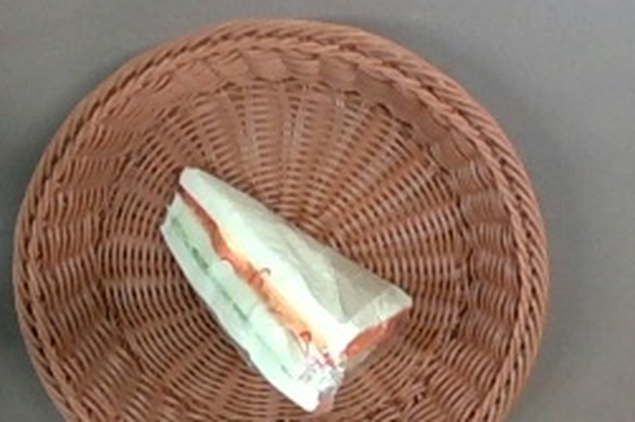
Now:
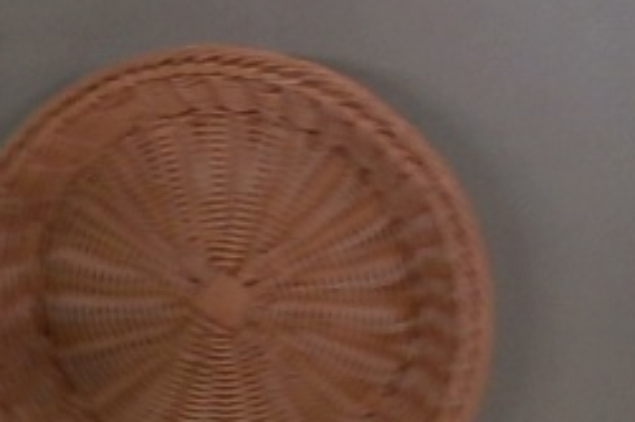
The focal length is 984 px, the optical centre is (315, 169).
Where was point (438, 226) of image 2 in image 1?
[487, 172]
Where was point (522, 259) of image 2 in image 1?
[569, 193]
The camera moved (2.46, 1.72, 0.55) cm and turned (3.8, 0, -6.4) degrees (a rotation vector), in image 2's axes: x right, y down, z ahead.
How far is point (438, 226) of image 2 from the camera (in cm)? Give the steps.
Same point in image 1: (487, 172)
Lens distortion: small
With the camera's turn undone = (487, 172) rotated by (-3.8, 0, 6.4) degrees = (482, 256)
Shift in x = 482 − 438 = 44 px
Pixels from centre = 482 − 315 = 167 px
Depth = (focal length × move right − pixels from centre × move ahead) ÷ shift = (984 × 2.46 − 167 × 0.55) ÷ 44 = (2420.64 − 91.85) ÷ 44 = 2328.79 ÷ 44 = 52.9 cm
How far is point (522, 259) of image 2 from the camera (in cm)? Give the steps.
Same point in image 1: (569, 193)
Lens distortion: small
With the camera's turn undone = (569, 193) rotated by (-3.8, 0, 6.4) degrees = (562, 287)
Shift in x = 562 − 522 = 40 px
Pixels from centre = 562 − 315 = 247 px
Depth = (focal length × move right − pixels from centre × move ahead) ÷ shift = (984 × 2.46 − 247 × 0.55) ÷ 40 = (2420.64 − 135.85) ÷ 40 = 2284.79 ÷ 40 = 57.1 cm
